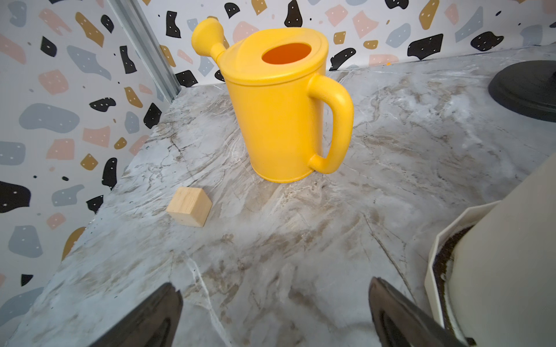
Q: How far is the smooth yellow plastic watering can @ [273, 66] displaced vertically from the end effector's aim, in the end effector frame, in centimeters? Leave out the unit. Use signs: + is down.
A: -9
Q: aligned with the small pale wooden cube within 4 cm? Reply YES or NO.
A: NO
